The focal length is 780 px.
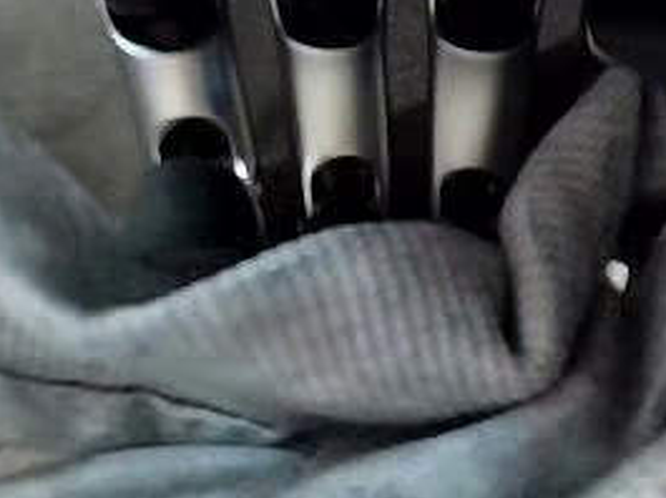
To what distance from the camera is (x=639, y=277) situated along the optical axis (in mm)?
95

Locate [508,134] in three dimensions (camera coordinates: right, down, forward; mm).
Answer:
(23, -15, 103)

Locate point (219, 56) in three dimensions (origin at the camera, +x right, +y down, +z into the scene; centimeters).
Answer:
(-1.3, -2.3, 10.3)

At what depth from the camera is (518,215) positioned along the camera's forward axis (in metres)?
0.094

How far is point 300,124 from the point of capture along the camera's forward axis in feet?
0.354

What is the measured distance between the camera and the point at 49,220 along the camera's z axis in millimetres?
110

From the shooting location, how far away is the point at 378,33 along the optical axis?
0.096 m

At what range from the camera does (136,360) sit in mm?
97

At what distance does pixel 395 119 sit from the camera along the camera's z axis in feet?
0.351

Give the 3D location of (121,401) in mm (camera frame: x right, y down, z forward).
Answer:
(-27, 20, 107)

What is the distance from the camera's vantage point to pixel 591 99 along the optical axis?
0.099 metres

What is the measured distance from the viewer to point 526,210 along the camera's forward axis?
94 millimetres

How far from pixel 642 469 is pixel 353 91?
5.8cm
